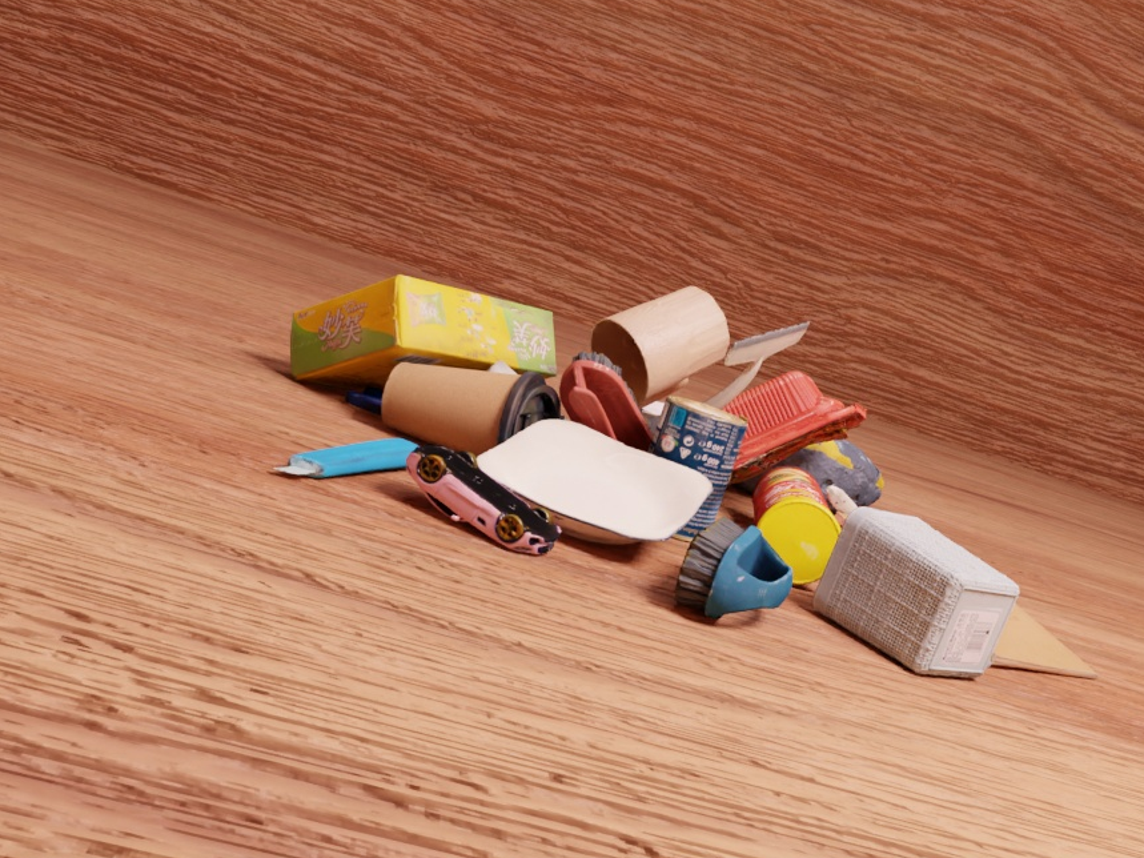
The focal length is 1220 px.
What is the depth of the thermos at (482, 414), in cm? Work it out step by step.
Opposite edges: (383, 402), (562, 417)
Real span across the view: about 15.5 cm
Span in the image = sqrt((562 - 383)^2 + (417 - 402)^2) = 180 px
Depth = focal length * real span / span in the image = 1220 * 15.5 / 180 = 105.1 cm
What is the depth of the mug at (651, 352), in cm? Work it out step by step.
Opposite edges: (620, 373), (720, 306)
Real span across the view: about 11.2 cm
Span in the image = sqrt((720 - 620)^2 + (373 - 306)^2) = 120 px
Depth = focal length * real span / span in the image = 1220 * 11.2 / 120 = 113.9 cm
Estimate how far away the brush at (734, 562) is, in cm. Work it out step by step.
Opposite edges: (677, 578), (792, 577)
Real span across the view: about 8.1 cm
Span in the image = sqrt((792 - 677)^2 + (578 - 577)^2) = 115 px
Depth = focal length * real span / span in the image = 1220 * 8.1 / 115 = 85.9 cm
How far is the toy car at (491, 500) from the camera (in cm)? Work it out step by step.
Opposite edges: (414, 449), (547, 553)
Real span across the view: about 11.8 cm
Span in the image = sqrt((547 - 414)^2 + (553 - 449)^2) = 169 px
Depth = focal length * real span / span in the image = 1220 * 11.8 / 169 = 85.2 cm
